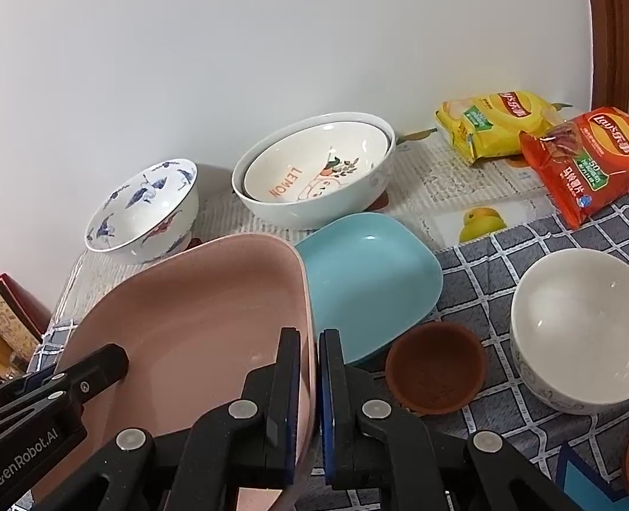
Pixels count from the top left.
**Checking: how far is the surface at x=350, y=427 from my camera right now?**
About 0.073 meters from the camera.

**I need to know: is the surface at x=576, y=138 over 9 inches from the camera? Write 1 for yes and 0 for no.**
1

